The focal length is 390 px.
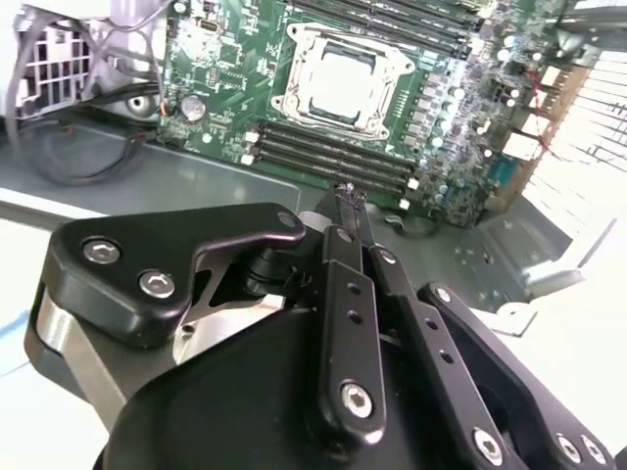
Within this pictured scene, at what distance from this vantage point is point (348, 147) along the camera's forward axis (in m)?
0.335

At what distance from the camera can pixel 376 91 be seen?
0.310 meters

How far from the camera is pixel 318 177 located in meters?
0.351

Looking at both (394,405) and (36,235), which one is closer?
(394,405)

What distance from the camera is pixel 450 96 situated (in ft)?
1.028

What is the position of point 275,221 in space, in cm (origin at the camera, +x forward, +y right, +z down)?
(11.0, -1.0, -0.3)

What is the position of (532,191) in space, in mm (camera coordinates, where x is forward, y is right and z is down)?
(300, 171, -32)

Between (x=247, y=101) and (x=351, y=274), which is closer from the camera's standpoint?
(x=351, y=274)

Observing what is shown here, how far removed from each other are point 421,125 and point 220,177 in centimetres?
17.4

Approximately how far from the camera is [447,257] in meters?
0.315

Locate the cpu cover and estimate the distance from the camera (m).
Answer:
(296,85), 0.311 m

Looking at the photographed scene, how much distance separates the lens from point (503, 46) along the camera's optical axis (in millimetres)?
293

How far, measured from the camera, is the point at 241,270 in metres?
0.110

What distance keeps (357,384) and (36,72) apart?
12.15 inches

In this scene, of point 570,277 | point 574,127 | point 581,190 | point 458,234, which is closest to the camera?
point 570,277

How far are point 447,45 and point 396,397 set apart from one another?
29.4 centimetres

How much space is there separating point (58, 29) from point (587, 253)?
0.378m

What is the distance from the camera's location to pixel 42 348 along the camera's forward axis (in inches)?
3.09
